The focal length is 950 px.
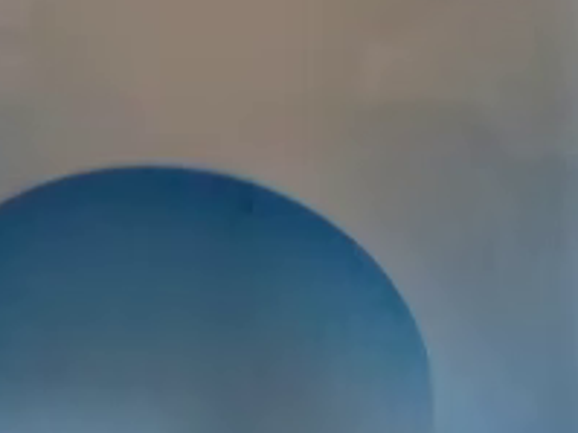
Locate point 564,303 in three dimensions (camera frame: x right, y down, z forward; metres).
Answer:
(0.020, 0.007, 0.073)

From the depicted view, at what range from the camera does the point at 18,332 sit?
0.223ft

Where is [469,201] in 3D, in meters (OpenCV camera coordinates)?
(0.012, -0.001, 0.069)

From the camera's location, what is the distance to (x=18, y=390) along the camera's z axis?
69mm

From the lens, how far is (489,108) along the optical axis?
0.220 feet

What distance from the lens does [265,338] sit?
71 mm

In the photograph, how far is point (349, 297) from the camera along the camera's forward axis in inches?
2.78

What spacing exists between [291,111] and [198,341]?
0.018m

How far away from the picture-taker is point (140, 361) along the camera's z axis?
70mm

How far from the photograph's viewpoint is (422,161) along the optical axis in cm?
6.8

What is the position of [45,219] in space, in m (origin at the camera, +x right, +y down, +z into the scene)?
(-0.017, 0.000, 0.066)

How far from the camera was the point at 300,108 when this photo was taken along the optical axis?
6.6 centimetres

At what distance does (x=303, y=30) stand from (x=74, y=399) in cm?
3.2

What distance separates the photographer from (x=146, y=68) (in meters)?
0.063

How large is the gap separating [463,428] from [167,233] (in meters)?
0.028
